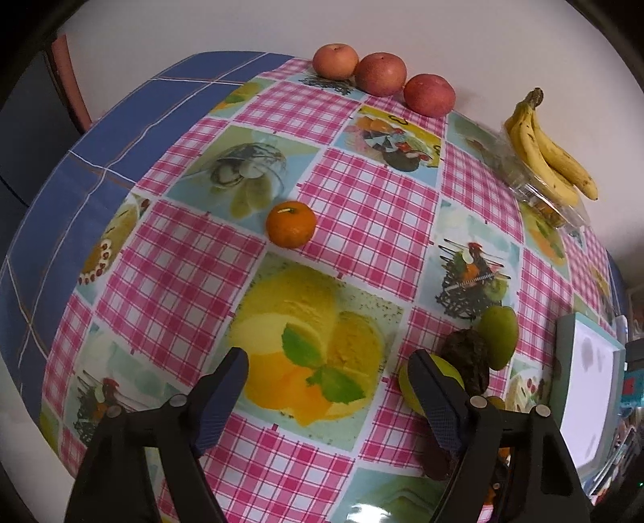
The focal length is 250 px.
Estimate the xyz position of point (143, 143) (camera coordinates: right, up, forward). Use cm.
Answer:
(-23.0, 17.5, 21.0)

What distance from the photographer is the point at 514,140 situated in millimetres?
208

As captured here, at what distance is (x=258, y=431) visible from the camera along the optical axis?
140mm

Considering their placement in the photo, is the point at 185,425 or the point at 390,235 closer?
the point at 185,425

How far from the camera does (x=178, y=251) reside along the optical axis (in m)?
0.174

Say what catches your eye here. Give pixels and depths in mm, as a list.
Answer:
- lone mandarin [290, 223]: 165 mm

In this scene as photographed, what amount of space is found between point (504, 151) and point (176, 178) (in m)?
0.395

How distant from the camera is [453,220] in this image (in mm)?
215

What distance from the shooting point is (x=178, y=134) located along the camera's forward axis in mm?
218

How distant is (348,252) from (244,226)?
0.086 m

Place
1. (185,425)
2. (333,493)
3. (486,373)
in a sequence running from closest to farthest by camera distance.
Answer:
(185,425) < (333,493) < (486,373)

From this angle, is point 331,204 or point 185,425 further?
point 331,204

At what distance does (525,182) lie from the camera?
0.748ft

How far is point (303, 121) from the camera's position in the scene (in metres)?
0.236

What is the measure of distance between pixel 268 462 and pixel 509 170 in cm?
40.5

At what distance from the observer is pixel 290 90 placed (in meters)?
0.258

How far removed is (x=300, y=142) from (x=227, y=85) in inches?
7.89

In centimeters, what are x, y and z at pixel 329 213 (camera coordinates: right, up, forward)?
(0.3, 5.8, 20.1)
